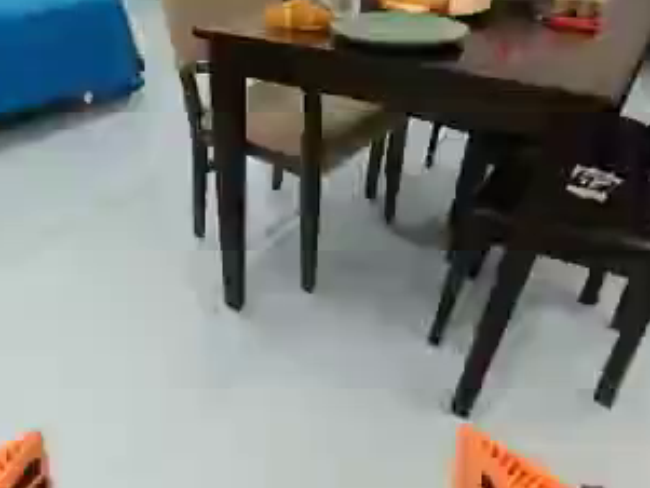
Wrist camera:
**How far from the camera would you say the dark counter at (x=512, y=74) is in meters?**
Looks like 0.89m.

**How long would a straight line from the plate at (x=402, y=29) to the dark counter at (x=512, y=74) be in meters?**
Approximately 0.28m.

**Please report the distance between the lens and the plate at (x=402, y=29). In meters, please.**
1.08m.

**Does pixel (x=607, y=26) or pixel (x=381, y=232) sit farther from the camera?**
The more distant is pixel (x=381, y=232).

